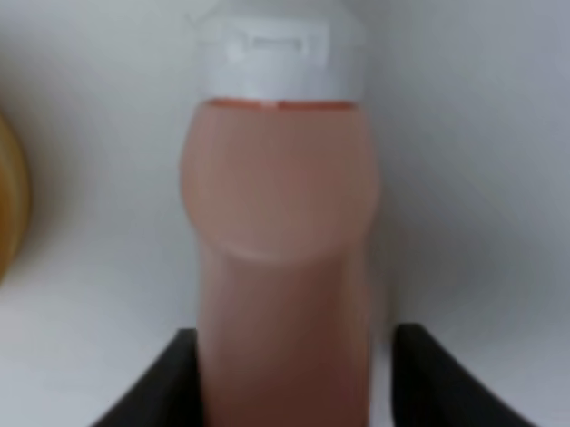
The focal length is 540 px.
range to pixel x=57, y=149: 0.12 m.
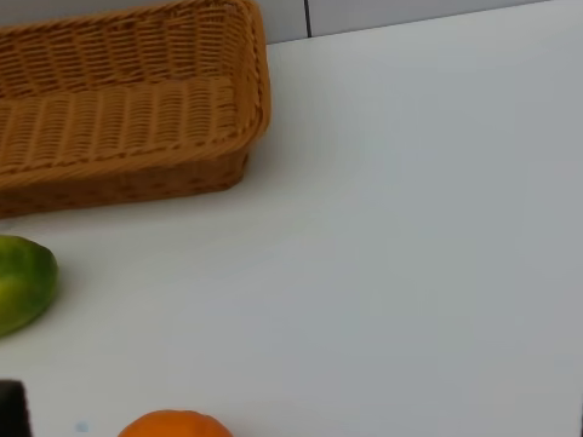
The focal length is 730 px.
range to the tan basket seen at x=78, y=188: 0.51 m.
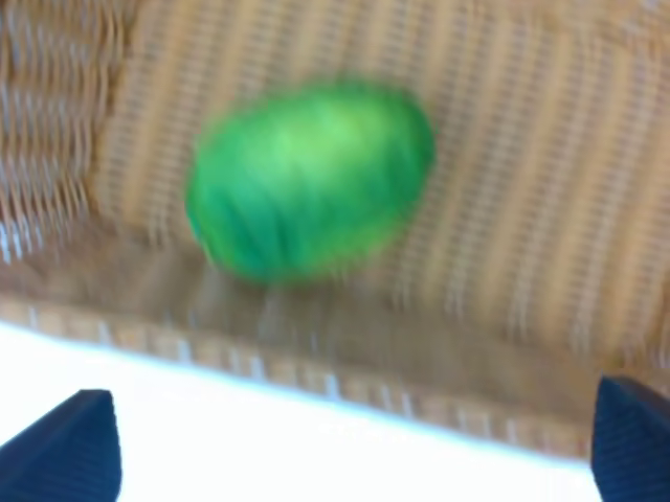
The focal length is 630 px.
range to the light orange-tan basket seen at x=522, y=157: 0.25 m.
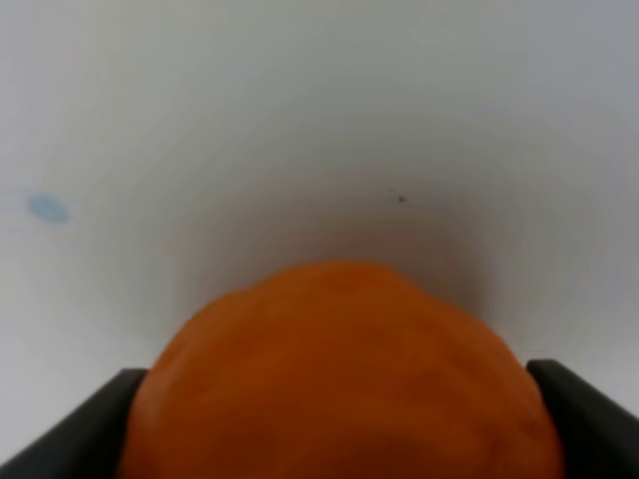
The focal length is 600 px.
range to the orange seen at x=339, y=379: 0.08 m.
